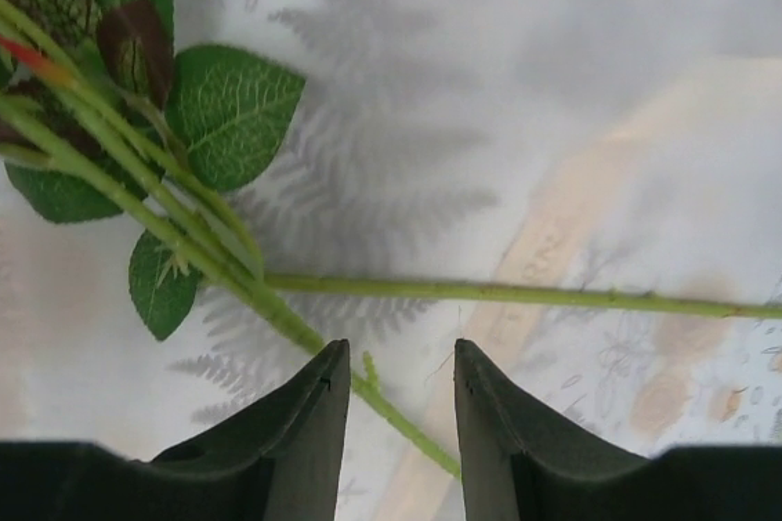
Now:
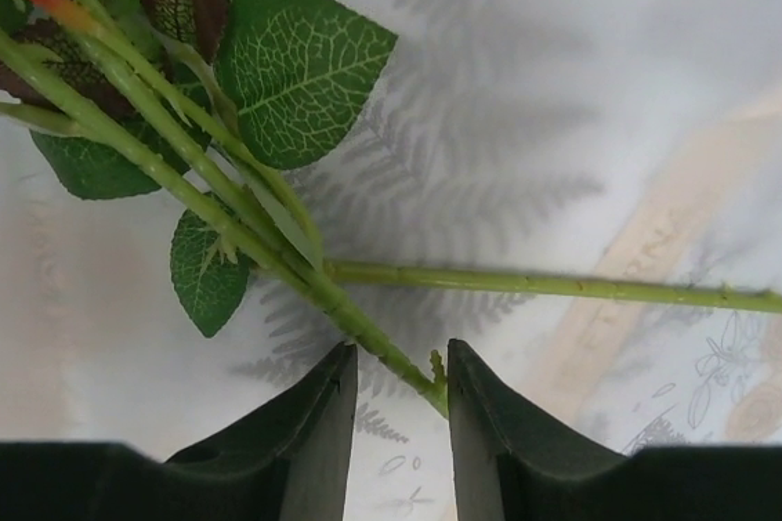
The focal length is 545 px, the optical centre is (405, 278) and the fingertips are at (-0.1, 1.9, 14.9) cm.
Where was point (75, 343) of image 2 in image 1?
[30, 344]
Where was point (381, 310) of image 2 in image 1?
[308, 311]
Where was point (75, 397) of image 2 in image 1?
[29, 393]
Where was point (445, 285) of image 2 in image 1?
[364, 288]
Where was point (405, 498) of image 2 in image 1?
[340, 489]
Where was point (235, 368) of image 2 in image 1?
[176, 365]
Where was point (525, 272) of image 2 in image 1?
[434, 279]
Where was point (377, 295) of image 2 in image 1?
[303, 298]
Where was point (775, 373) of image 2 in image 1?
[670, 364]
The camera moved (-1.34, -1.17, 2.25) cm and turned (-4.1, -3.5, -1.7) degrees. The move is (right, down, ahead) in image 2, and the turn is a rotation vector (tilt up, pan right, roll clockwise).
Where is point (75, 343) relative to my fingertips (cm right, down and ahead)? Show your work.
Match in image 1: (30, 344)
Lens distortion: small
Corrected for the turn = (30, 344) rotated by (4.1, 3.5, 1.7) degrees = (78, 293)
Parallax in y = 293 − 343 = -50 px
Pixels from centre = 293 − 278 = 15 px
Depth = (focal length × move down − pixels from centre × move ahead) ÷ parallax = (545 × (-1.17) − 15 × 2.25) ÷ (-50) = (-637.65 − 33.75) ÷ (-50) = -671.4 ÷ (-50) = 13.4 cm
Right of the camera = (x − centre x) × depth ÷ focal length = (75 − 405) × 13.4 ÷ 545 = -8.1 cm
Down from the camera = (y − centre y) × depth ÷ focal length = (343 − 278) × 13.4 ÷ 545 = 1.6 cm
From the fingertips = (right, down, depth) − fingertips = (-8.1, 1.6, 13.4) − (-0.1, 1.9, 14.9) = (-8.0, -0.3, -1.5) cm
If I closed now, would that point be between the fingertips? no
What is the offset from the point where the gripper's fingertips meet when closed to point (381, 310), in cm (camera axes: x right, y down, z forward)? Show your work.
Match in image 1: (308, 311)
Lens distortion: small
Corrected for the turn = (308, 311) rotated by (4.1, 3.5, 1.7) degrees = (342, 269)
Parallax in y = 269 − 310 = -41 px
Pixels from centre = 269 − 278 = -9 px
Depth = (focal length × move down − pixels from centre × move ahead) ÷ parallax = (545 × (-1.17) − (-9) × 2.25) ÷ (-41) = (-637.65 − (-20.25)) ÷ (-41) = -617.4 ÷ (-41) = 15.1 cm
Right of the camera = (x − centre x) × depth ÷ focal length = (381 − 405) × 15.1 ÷ 545 = -0.7 cm
Down from the camera = (y − centre y) × depth ÷ focal length = (310 − 278) × 15.1 ÷ 545 = 0.9 cm
From the fingertips = (right, down, depth) − fingertips = (-0.7, 0.9, 15.1) − (-0.1, 1.9, 14.9) = (-0.6, -1.0, 0.2) cm
If I closed now, would that point be between the fingertips? maybe
